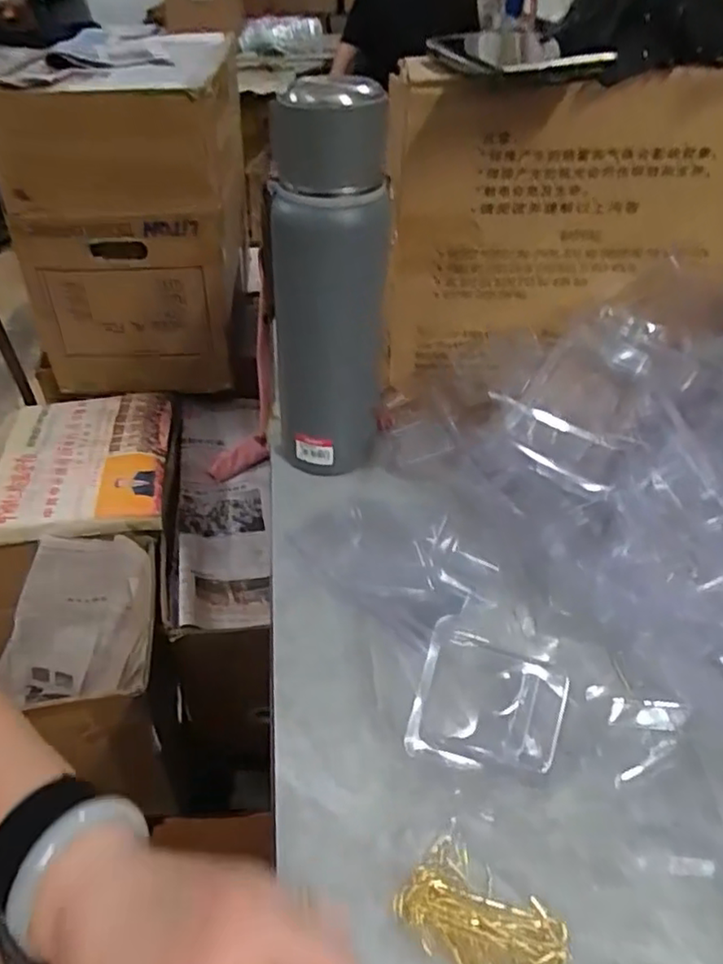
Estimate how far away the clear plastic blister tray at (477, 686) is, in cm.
36.8
